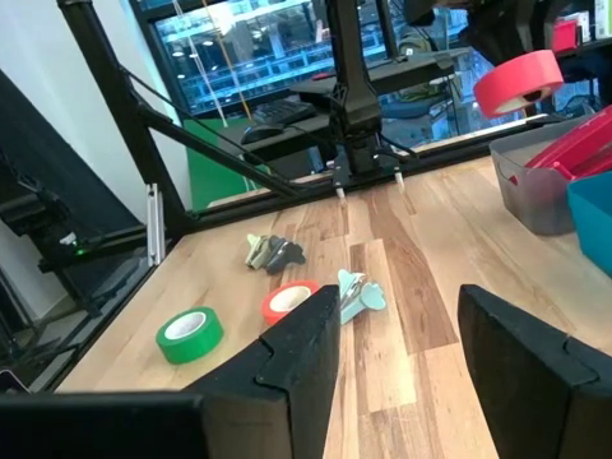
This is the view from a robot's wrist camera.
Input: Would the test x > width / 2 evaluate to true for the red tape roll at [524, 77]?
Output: yes
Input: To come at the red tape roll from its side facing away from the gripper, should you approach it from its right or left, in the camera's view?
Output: right
